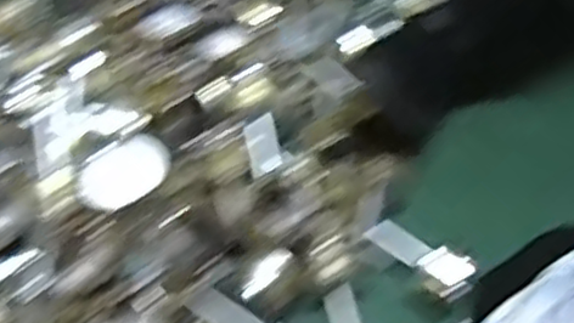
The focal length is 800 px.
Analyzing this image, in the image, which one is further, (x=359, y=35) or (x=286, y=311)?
(x=359, y=35)

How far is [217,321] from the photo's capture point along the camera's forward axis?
74.9 cm

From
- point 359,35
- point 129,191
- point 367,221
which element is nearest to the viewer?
point 129,191

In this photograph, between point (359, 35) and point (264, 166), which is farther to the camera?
point (359, 35)

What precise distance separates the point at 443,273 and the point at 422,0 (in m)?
0.374

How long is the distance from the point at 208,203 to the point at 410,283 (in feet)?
0.707

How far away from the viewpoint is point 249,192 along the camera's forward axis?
805mm

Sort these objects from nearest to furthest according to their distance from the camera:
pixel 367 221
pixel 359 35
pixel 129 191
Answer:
pixel 129 191, pixel 367 221, pixel 359 35

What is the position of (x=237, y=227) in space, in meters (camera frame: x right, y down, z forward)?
(-0.048, 0.065, 0.788)

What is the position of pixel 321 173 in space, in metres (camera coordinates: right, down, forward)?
(0.036, 0.012, 0.827)

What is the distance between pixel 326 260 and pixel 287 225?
0.054m

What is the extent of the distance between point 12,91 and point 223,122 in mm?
210

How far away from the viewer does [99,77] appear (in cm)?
81.3

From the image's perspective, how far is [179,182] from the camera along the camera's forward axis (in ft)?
2.419

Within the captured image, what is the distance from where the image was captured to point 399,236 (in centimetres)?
80.3

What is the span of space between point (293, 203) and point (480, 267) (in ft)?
0.629

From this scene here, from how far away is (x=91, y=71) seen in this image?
82.4cm

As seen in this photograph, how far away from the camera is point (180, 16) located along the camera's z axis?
36.14 inches

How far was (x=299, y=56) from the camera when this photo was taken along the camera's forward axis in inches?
37.14

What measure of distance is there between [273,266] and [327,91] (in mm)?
251

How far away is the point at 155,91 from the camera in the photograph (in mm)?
852

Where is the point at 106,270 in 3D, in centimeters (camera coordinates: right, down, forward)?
(-16.5, 10.0, 74.5)
